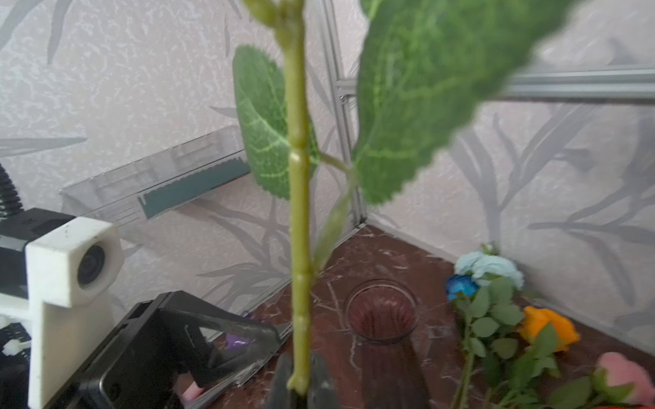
Input: What distance separates the spot at pixel column 353, row 282 from the camera? (Unit: cm)
Output: 73.5 centimeters.
Input: What distance separates the spot at pixel column 424, row 238 from the camera? (Unit: cm)
Output: 81.9 centimeters.
Input: What distance separates the spot at pixel column 102, row 4 from the camera? (Unit: cm)
Output: 45.6 centimeters.
Input: What distance separates the spot at pixel column 316, row 53 from the camera? (Unit: cm)
Output: 73.6 centimeters.
Input: What distance separates the spot at pixel column 93, row 259 from the camera? (Unit: cm)
Output: 13.1 centimeters.
Input: What distance separates the spot at pixel column 433, row 194 from the camera? (Unit: cm)
Output: 73.3 centimeters.
Input: Report the depth value at the spot at pixel column 25, row 69. (Unit: cm)
Output: 41.8 centimeters.
